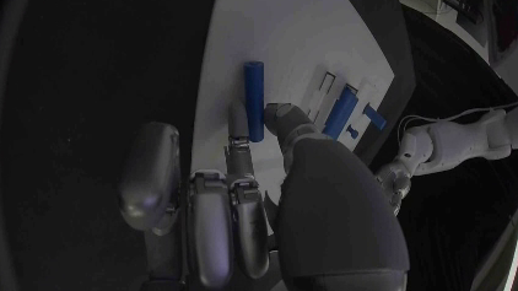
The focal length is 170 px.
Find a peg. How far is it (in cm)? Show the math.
Position in the image: (254, 101)
Edges: (253, 62), (253, 141)
Apparent size = 141 - 62 = 79 px
Real size: about 5.7 cm
Distance = focal length * real size / apparent size = 170 * 5.7 / 79 = 12.3 cm
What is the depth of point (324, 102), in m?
0.177
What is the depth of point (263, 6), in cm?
9.6
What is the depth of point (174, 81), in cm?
9.6
